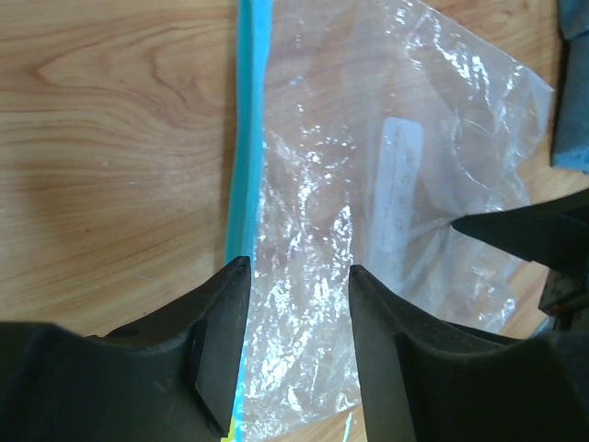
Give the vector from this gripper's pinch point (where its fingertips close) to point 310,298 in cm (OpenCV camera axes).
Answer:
(0.7, 2.6, 6.7)

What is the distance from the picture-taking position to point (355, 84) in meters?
0.21

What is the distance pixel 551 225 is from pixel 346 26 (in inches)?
7.33

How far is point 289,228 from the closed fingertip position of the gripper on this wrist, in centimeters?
5.2

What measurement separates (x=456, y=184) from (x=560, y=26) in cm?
21.5

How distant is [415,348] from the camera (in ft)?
0.21

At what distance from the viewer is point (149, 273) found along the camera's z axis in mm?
158

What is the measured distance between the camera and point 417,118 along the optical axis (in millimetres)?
247

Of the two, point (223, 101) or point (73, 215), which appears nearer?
point (73, 215)

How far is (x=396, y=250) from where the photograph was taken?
257 millimetres

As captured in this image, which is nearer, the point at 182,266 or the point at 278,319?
the point at 182,266

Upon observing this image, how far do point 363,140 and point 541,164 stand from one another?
0.27 m

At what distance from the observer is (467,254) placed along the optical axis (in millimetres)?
318

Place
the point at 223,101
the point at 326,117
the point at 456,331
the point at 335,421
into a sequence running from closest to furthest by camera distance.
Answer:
the point at 456,331 < the point at 223,101 < the point at 326,117 < the point at 335,421

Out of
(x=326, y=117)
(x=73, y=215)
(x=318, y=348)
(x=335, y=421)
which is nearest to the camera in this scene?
(x=73, y=215)

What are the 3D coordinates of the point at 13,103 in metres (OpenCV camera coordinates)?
(-0.098, -0.041, 0.121)

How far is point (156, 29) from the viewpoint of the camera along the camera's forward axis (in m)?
0.14

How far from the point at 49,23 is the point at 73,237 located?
76 mm

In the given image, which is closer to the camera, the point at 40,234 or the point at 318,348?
the point at 40,234

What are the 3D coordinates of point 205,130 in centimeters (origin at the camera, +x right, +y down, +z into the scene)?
(-4.3, -4.2, 16.2)

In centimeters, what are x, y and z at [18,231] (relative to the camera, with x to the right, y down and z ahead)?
(-10.1, 0.3, 12.8)

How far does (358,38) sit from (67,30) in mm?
145

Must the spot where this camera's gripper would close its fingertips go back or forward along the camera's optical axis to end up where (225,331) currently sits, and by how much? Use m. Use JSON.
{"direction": "back", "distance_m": 0.046}

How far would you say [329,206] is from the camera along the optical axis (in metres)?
0.21

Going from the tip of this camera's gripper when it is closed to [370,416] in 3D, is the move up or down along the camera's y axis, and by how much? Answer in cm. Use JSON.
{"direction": "down", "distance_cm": 3.5}

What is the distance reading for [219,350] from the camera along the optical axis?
0.10 metres

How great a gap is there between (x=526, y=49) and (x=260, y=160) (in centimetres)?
29.3
